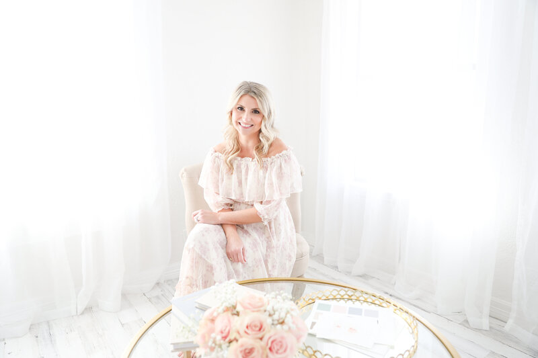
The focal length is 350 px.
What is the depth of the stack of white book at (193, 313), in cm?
102.0
